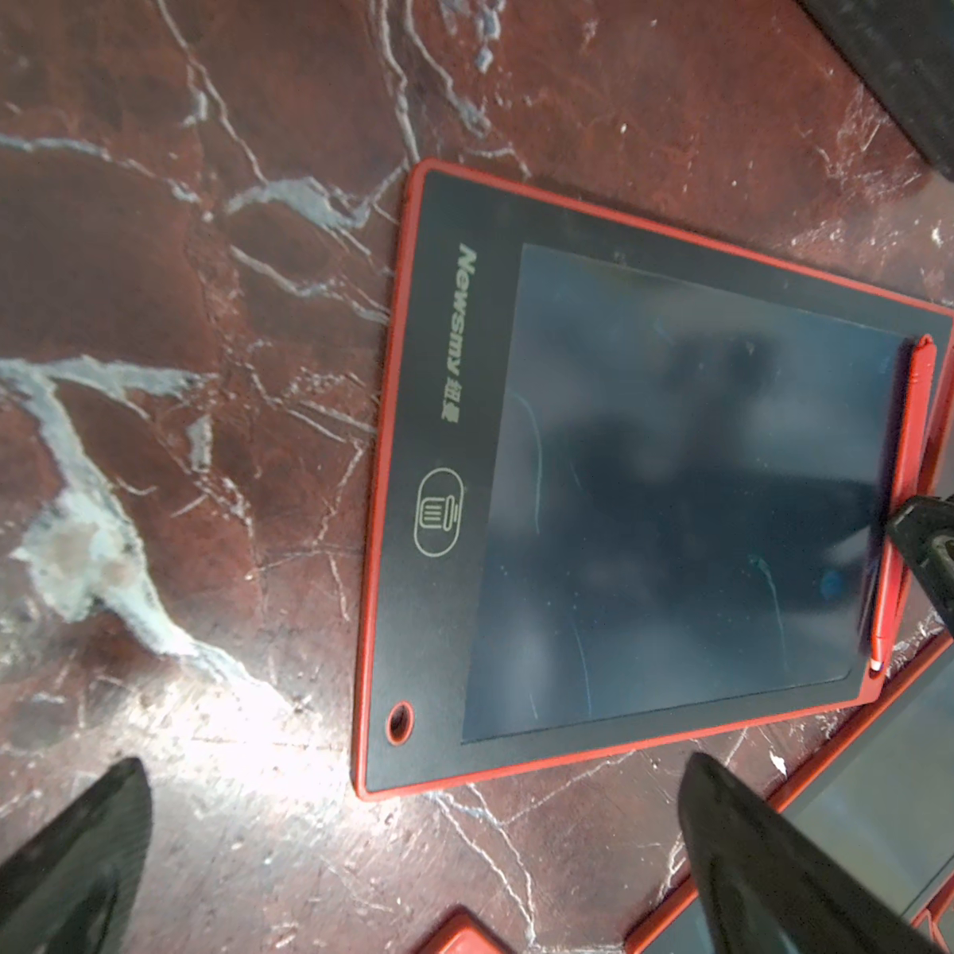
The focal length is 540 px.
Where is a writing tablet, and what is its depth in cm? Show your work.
Position in the image: (666, 412)
Endpoints: (634, 747), (691, 235)
Apparent size = sqrt((691 - 634)^2 + (747 - 235)^2) = 515 px
Real size: about 14.3 cm
Depth = focal length * real size / apparent size = 540 * 14.3 / 515 = 15.0 cm
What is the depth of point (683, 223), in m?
0.14
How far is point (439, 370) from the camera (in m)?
0.12
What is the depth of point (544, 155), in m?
0.13
